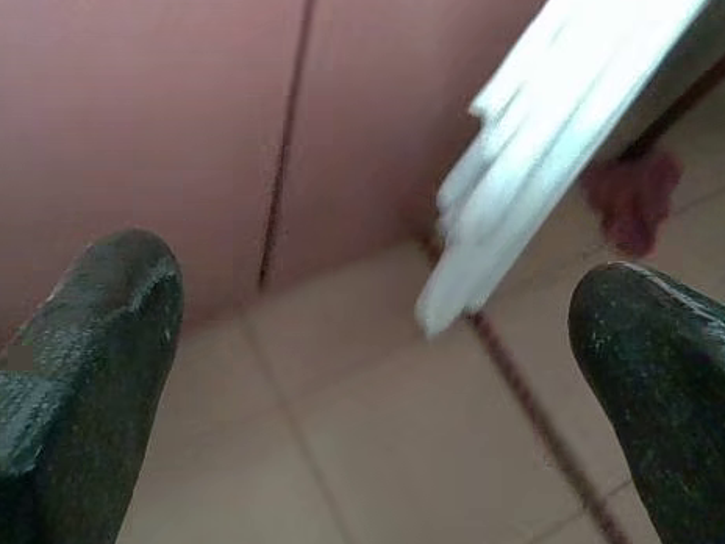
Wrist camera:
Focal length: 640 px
Operator: The point at (397,415): more than 200 cm from the lens or not?
Options: Yes | No
Robot: No
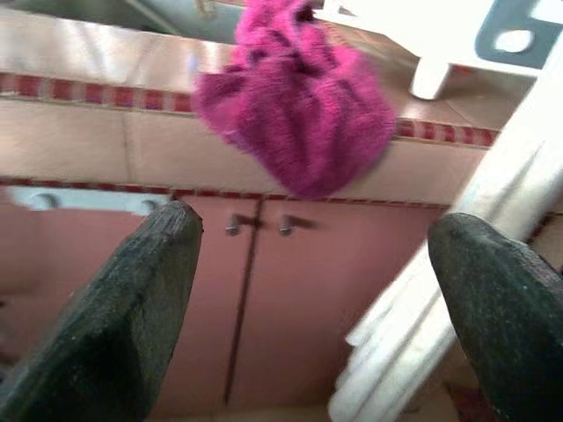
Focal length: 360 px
Operator: The point at (117,338): more than 3 cm from the lens or not?
Options: Yes | No
Robot: Yes
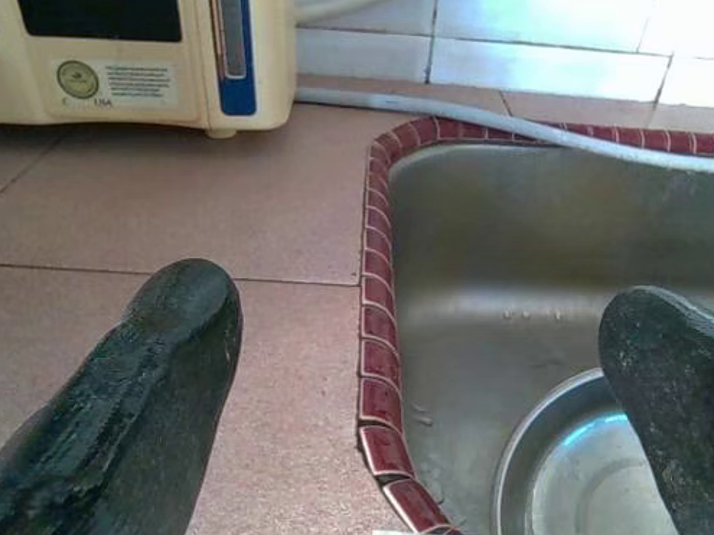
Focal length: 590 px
Operator: The point at (460,354): more than 62 cm from the lens or not?
Options: No | Yes
Robot: No
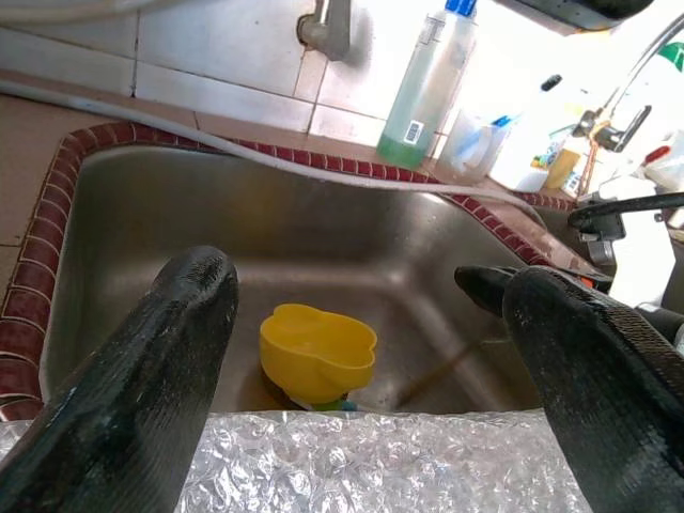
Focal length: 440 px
Operator: The point at (233,450): more than 20 cm from the lens or not?
Options: Yes | No
Robot: No
